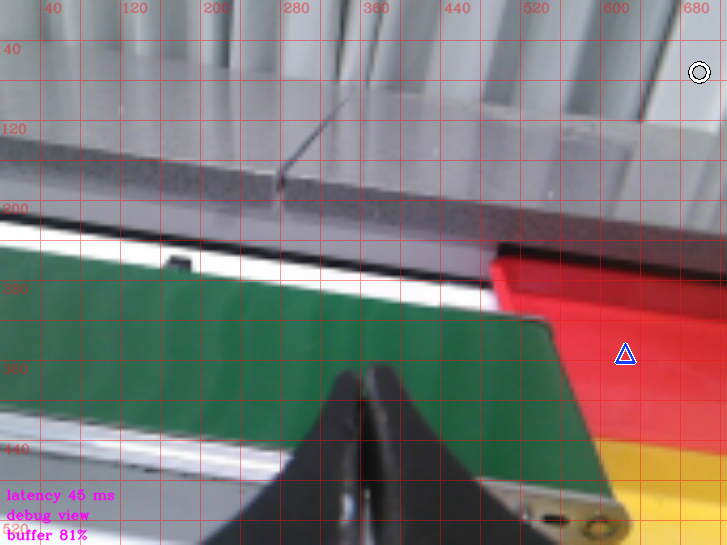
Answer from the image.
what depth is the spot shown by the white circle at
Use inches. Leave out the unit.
40.3
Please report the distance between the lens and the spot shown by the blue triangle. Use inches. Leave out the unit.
19.3
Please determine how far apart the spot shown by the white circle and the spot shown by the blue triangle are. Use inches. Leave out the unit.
30.8
